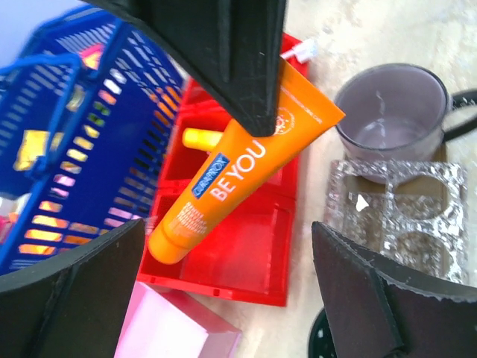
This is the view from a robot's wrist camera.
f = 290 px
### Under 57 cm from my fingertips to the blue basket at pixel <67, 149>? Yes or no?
Yes

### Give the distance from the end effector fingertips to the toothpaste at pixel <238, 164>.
3.6 cm

